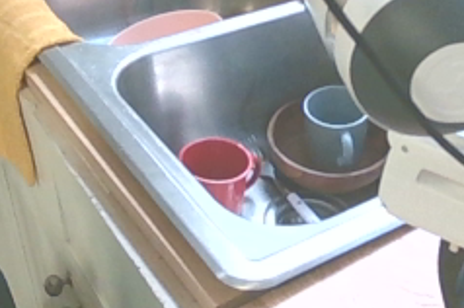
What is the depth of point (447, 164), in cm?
49.5
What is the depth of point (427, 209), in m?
0.523
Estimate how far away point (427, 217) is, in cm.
52.7
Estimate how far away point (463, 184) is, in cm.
49.8
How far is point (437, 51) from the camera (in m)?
0.351
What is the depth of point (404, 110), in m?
0.369
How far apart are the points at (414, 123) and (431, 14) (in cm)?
5.7
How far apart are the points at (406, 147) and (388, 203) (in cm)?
5.4
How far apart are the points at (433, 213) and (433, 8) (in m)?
0.210
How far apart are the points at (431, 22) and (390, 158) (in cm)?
18.8
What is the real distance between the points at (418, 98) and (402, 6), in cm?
4.5
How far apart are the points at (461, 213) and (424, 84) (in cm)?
17.3
